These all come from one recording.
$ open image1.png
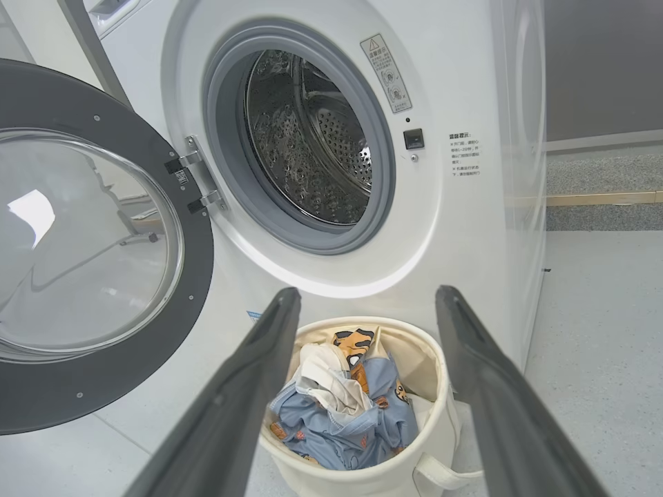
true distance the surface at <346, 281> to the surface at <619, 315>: 58.1 cm
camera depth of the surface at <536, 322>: 69.9 cm
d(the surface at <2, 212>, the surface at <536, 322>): 90.5 cm
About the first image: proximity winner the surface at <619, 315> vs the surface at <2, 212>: The surface at <2, 212>
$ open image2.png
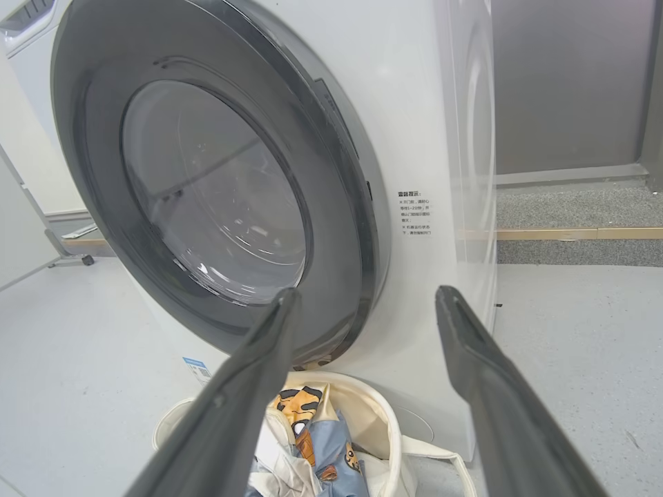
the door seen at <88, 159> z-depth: 50.1 cm
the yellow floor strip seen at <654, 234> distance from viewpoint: 77.4 cm
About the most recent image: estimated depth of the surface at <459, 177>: 33.9 cm
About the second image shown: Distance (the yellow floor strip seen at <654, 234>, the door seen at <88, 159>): 119.8 cm
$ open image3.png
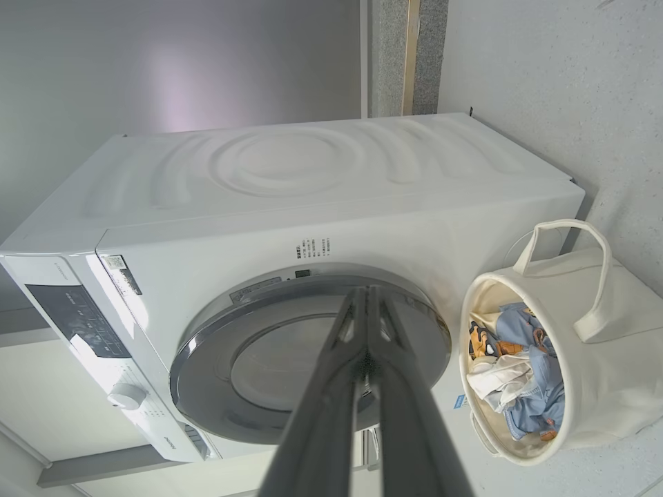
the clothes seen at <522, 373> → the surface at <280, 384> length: 45.2 cm
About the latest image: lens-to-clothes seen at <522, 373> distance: 41.7 cm
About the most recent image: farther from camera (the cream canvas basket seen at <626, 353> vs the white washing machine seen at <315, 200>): The white washing machine
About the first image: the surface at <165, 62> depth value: 53.6 cm
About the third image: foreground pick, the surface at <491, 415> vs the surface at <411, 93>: The surface at <491, 415>
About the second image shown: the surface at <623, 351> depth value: 63.2 cm
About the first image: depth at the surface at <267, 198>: 64.9 cm
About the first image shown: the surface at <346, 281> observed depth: 61.1 cm
